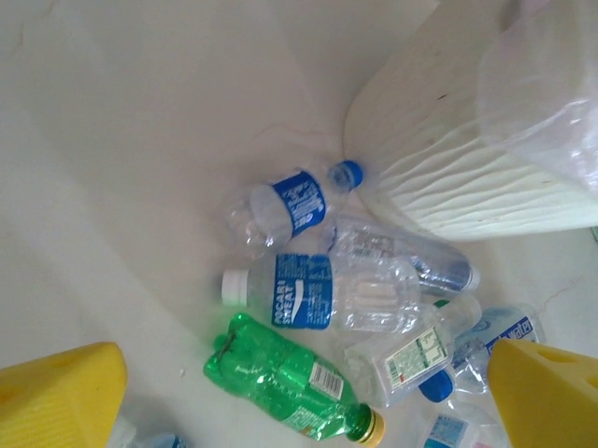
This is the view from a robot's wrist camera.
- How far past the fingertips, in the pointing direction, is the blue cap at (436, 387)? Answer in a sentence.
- Depth-wise, along the approach, the blue cap at (436, 387) lies in front of the fingers by 17.9 centimeters.
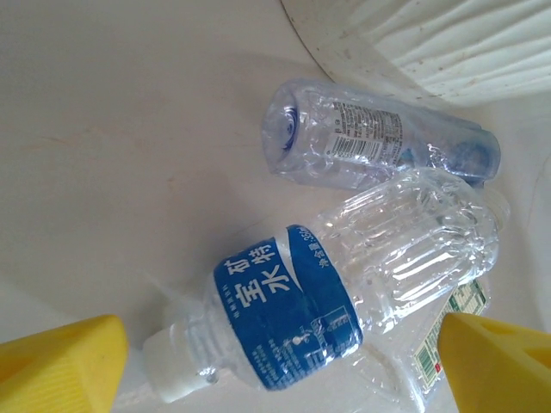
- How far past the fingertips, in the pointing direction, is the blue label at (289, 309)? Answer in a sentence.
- Depth-wise, along the approach, the blue label at (289, 309) lies in front of the fingers by 2.9 centimeters.
